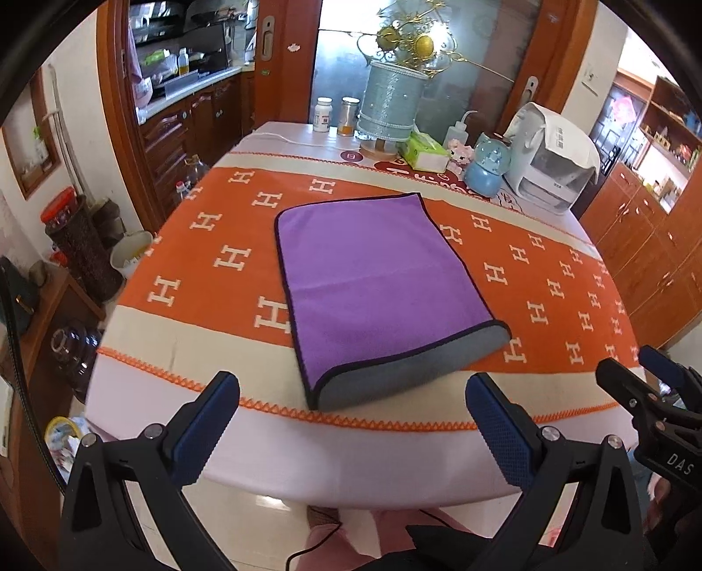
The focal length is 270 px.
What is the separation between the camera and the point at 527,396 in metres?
0.311

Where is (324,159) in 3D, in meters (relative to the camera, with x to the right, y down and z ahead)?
(-0.060, -0.327, 0.576)

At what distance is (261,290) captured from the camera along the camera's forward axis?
0.347 m

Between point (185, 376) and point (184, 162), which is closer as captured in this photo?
point (185, 376)

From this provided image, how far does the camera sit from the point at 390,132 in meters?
0.535

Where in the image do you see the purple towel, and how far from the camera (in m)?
(373,281), 0.379 m

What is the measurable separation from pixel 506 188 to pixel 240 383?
0.849 metres

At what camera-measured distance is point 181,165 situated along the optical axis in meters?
1.252

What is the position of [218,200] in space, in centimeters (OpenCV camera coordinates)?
(-24.7, -18.4, 44.2)

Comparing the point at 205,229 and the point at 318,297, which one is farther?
the point at 205,229

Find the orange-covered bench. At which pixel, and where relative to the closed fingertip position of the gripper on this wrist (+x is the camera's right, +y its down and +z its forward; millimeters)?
[549,281], offset (427, -69, 331)

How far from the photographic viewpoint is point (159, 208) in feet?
3.610

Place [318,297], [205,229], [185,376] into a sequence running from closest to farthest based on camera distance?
[185,376] → [318,297] → [205,229]

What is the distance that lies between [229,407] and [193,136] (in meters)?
1.832

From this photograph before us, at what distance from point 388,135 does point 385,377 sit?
1.740 feet

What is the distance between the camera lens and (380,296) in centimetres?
36.6

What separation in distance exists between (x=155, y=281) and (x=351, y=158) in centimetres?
50.6

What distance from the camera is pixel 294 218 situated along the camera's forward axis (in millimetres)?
428

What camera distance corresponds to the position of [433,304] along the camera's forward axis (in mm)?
372
